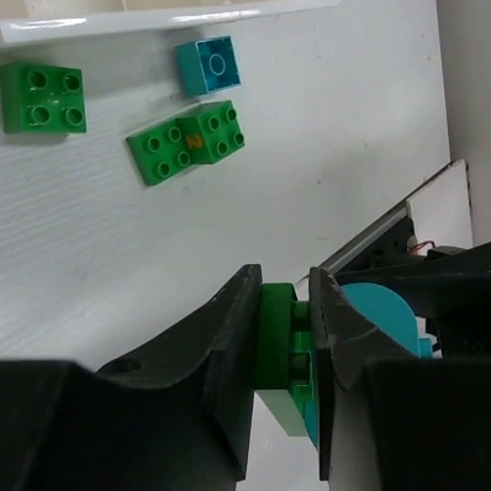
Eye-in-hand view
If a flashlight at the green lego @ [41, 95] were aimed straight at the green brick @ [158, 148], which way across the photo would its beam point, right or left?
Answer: right
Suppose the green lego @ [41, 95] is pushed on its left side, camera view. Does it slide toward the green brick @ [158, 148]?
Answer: yes
